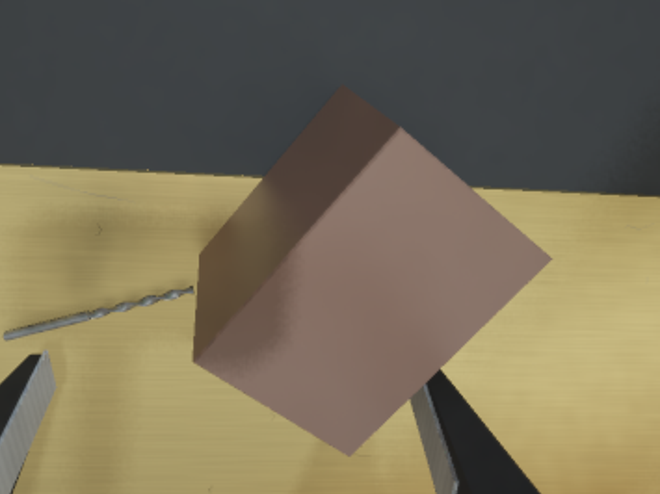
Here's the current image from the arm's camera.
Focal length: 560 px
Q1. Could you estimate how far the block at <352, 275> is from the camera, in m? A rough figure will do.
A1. 0.12 metres

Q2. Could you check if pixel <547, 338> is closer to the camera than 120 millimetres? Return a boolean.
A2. false

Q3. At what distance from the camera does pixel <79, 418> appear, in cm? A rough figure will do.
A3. 18 centimetres

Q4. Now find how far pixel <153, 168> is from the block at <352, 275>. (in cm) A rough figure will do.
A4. 7 centimetres

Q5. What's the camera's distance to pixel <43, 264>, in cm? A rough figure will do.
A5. 16 centimetres

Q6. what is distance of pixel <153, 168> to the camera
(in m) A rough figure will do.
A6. 0.15 metres

